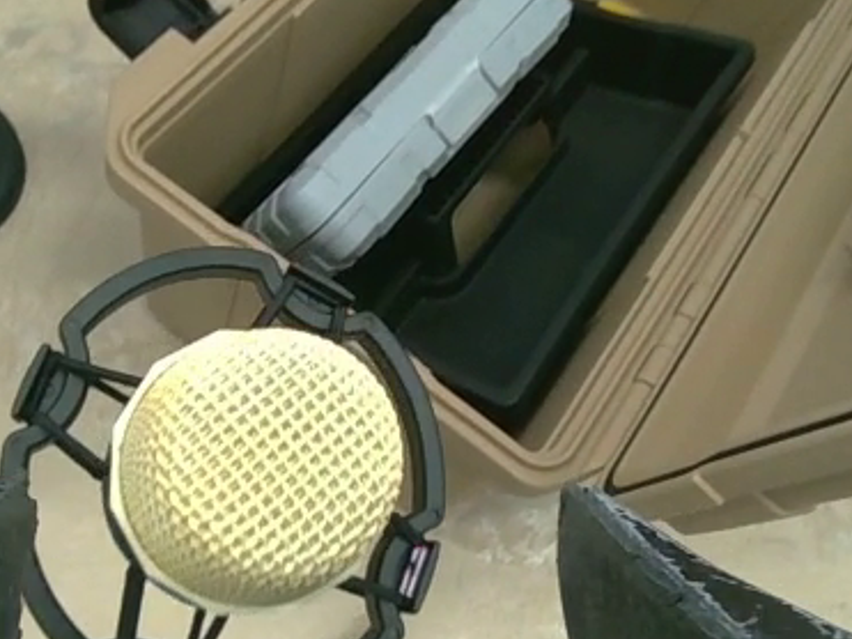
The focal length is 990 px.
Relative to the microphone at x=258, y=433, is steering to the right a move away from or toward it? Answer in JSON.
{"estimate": "away from"}
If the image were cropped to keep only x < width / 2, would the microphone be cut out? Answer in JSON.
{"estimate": "no"}
